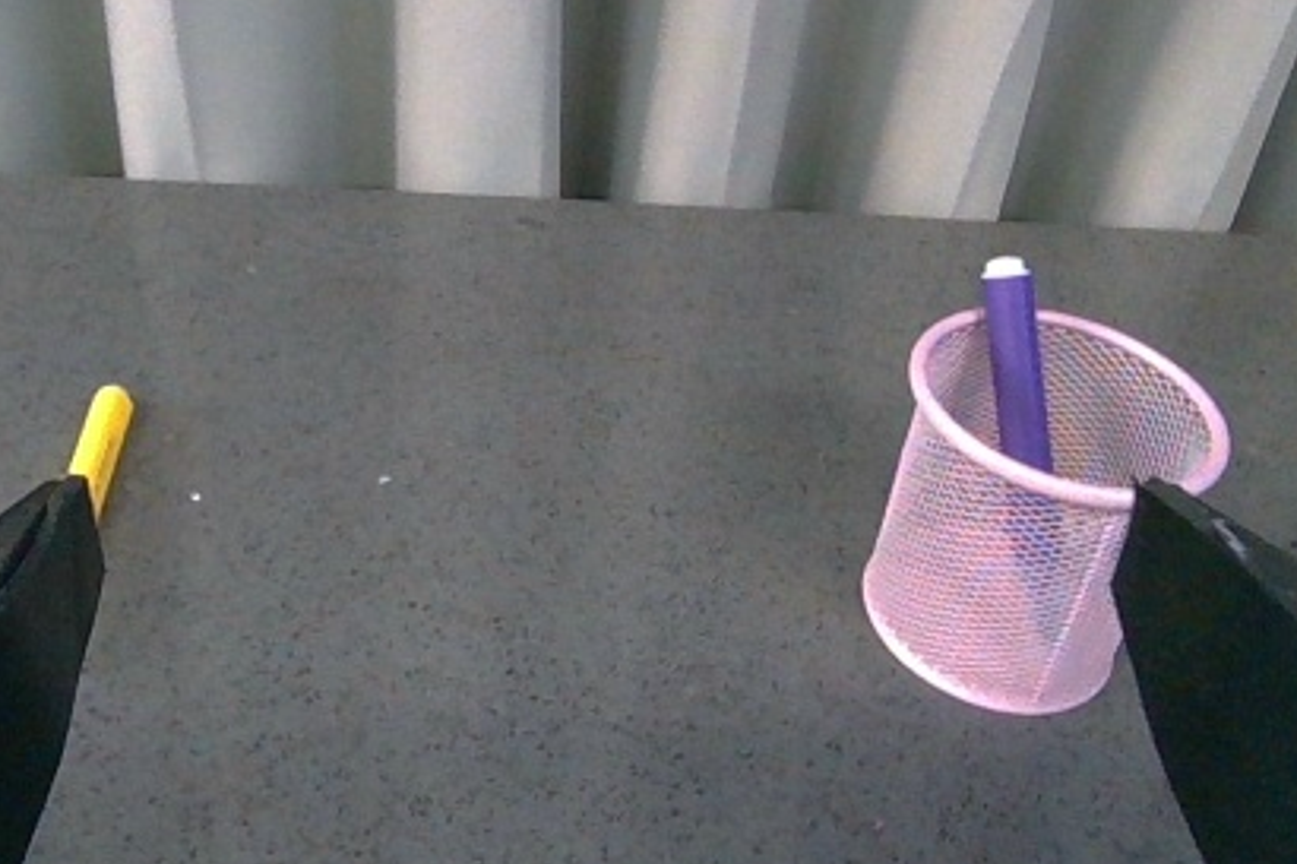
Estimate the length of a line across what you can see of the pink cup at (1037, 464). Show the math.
True size ≈ 12.5 cm
Edges: (920, 676), (1112, 330)
Apparent size = √((1112 - 920)² + (676 - 330)²) = 396 px
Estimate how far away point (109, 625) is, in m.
0.409
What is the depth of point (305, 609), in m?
0.417
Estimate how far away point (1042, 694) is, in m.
0.387
